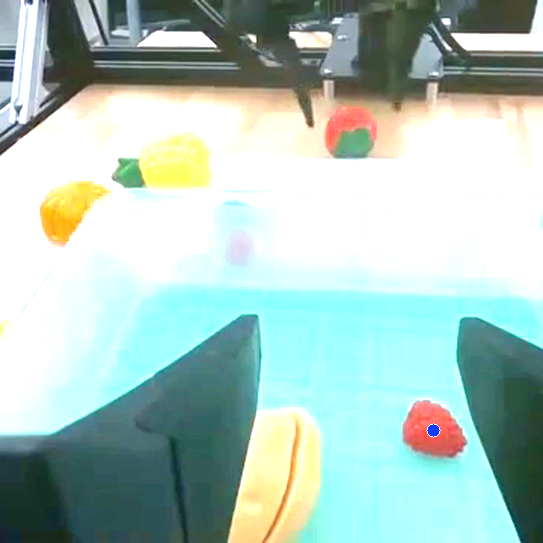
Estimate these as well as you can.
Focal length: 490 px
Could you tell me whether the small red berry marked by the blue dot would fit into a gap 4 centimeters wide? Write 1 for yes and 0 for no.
1

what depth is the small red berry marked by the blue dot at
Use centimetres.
21.1 centimeters

